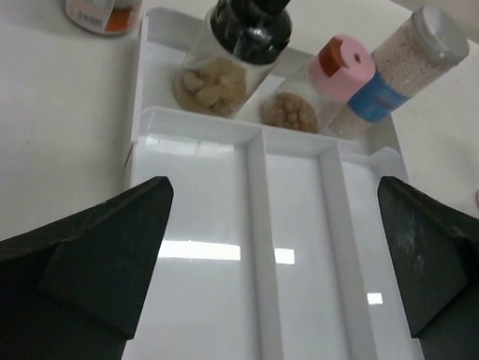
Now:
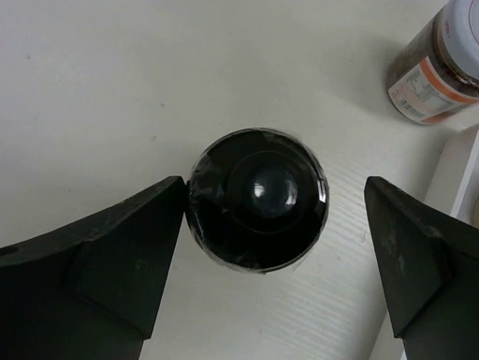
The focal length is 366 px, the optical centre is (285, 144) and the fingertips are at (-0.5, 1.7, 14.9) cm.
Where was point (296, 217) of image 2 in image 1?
out of view
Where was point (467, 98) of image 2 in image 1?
out of view
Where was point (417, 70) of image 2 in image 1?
out of view
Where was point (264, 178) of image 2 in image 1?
out of view
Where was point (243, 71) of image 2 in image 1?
out of view
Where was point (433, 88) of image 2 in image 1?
out of view
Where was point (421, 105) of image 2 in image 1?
[92, 8]
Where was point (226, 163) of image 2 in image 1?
out of view
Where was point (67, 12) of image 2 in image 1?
out of view
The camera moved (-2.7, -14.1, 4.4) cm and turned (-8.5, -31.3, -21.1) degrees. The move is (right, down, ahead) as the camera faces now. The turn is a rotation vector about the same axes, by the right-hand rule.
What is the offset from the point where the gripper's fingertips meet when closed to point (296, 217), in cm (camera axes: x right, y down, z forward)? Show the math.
Match in image 1: out of view, so can't triangulate
Depth ≈ 13.4 cm
Right of the camera = (x - centre x) × depth / focal length = (296 - 285) × 13.4 / 366 = 0.4 cm
Down from the camera = (y - centre y) × depth / focal length = (217 - 144) × 13.4 / 366 = 2.7 cm
From the fingertips = (right, down, depth) - fingertips = (0.4, 2.7, 13.4) - (-0.5, 1.7, 14.9) = (0.9, 1.0, -1.5) cm
Between the fingers? yes
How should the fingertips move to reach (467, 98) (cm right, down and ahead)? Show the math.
Match in image 1: out of view, so can't triangulate
Depth ≈ 21.5 cm
Right of the camera = (x - centre x) × depth / focal length = (467 - 285) × 21.5 / 366 = 10.7 cm
Down from the camera = (y - centre y) × depth / focal length = (98 - 144) × 21.5 / 366 = -2.7 cm
From the fingertips = (right, down, depth) - fingertips = (10.7, -2.7, 21.5) - (-0.5, 1.7, 14.9) = (11.2, -4.4, 6.6) cm
Between the fingers? no
